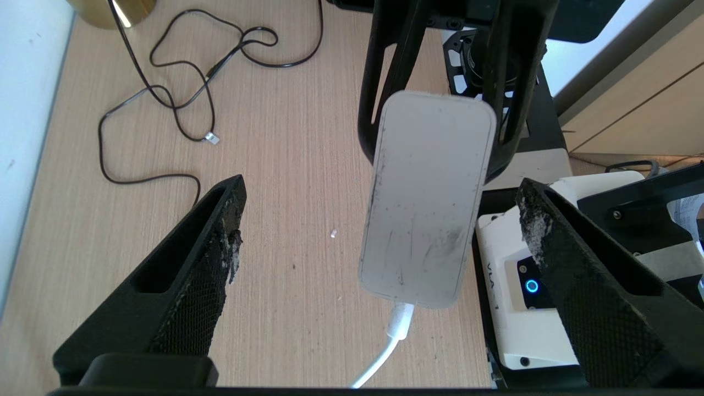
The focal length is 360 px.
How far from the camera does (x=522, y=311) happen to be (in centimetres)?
41.7

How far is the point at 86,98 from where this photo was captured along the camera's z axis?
19.60 inches

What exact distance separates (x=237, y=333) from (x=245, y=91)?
327 millimetres

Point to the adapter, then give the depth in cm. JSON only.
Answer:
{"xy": [426, 198], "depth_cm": 9.6}

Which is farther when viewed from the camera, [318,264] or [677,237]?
[318,264]

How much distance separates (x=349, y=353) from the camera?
417 millimetres

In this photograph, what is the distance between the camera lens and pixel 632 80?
98.5 cm

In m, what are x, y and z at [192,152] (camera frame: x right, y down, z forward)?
(-0.211, -0.066, 0.481)

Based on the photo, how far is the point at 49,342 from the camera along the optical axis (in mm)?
398

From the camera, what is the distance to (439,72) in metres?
0.547

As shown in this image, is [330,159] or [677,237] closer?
[677,237]

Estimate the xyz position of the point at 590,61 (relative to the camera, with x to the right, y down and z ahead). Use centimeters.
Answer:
(72.3, -42.0, 106.5)

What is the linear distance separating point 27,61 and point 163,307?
57.1 cm

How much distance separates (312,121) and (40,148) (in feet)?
1.174

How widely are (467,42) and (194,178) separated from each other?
460 mm

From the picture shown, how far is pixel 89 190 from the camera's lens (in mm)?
457

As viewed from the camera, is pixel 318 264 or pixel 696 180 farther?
pixel 318 264

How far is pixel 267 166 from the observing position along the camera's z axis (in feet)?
1.573
